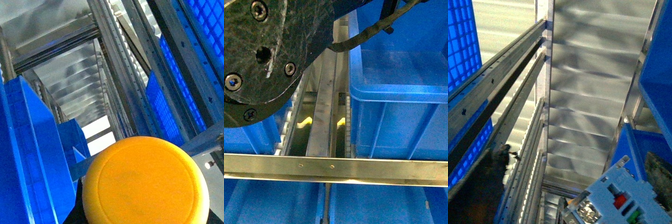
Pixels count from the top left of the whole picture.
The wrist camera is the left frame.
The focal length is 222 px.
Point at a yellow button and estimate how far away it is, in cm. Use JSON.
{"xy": [145, 197], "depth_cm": 6.4}
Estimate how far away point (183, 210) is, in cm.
6.3
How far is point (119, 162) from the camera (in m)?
0.069
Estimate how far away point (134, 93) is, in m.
0.869
